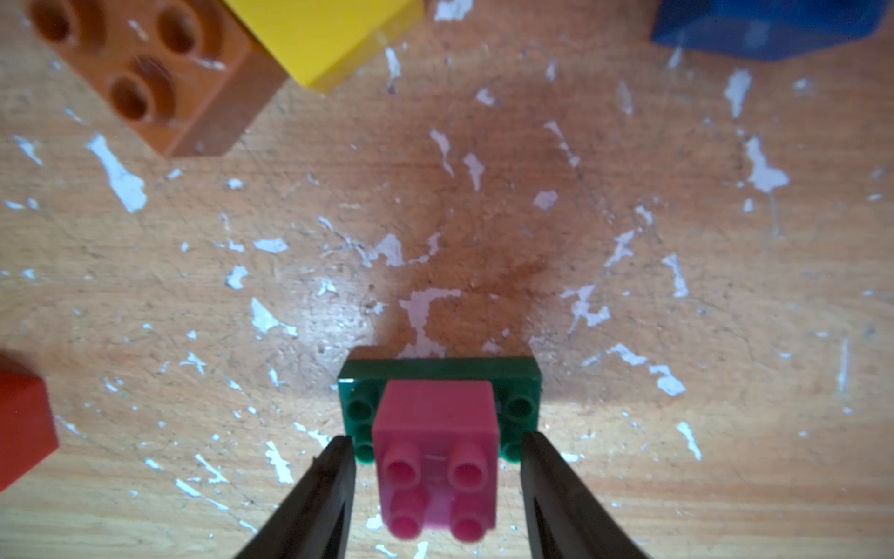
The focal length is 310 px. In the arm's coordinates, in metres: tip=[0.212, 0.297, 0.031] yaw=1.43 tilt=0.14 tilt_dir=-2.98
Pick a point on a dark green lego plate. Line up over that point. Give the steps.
Dark green lego plate: at (437, 370)
Spot straight below the gripper: (439, 451)
Offset right in the image ≈ -0.001 m
Offset up in the image ≈ 0.019 m
Image right, in the arm's axes = (cos(yaw), sin(yaw)) = (cos(1.43), sin(1.43)) = (0.140, 0.990)
Image up, in the arm's axes = (-sin(yaw), cos(yaw)) = (-0.990, 0.140)
Move = offset right × image right + offset up × image up = -0.001 × (0.140, 0.990) + 0.019 × (-0.990, 0.140) = (-0.019, 0.002) m
New position = tip + move = (0.212, 0.297) + (-0.019, 0.002) = (0.193, 0.299) m
Distance to move = √((-0.019)² + 0.002²) = 0.019 m
Lined up to begin with (within 0.02 m)? 0.019 < 0.02, so yes
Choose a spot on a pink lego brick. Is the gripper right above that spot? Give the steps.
Pink lego brick: at (437, 484)
Spot straight below the gripper: (439, 451)
Offset right in the image ≈ 0.000 m
Offset up in the image ≈ 0.005 m (measured parallel to the ground, though from here the point appears below the landing spot)
Image right, in the arm's axes = (cos(yaw), sin(yaw)) = (cos(1.43), sin(1.43)) = (0.140, 0.990)
Image up, in the arm's axes = (-sin(yaw), cos(yaw)) = (-0.990, 0.140)
Move = offset right × image right + offset up × image up = 0.000 × (0.140, 0.990) + 0.005 × (-0.990, 0.140) = (-0.005, 0.001) m
New position = tip + move = (0.212, 0.297) + (-0.005, 0.001) = (0.207, 0.298) m
Distance to move = √((-0.005)² + 0.001²) = 0.005 m
Lined up (within 0.02 m)? 0.005 < 0.02, so yes
